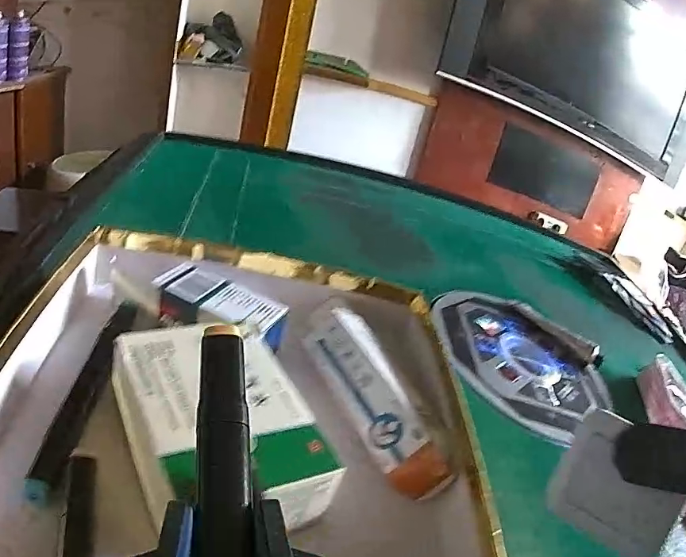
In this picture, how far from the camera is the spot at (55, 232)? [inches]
Approximately 13.7 in.
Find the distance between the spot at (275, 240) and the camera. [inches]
17.5 in from the camera.
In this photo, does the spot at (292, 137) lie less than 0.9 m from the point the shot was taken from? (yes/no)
No.
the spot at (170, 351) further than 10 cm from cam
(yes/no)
Yes.
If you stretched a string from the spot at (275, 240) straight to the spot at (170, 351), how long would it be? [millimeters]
About 246 mm apart.
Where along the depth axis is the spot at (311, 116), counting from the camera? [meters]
It's 1.631 m away.
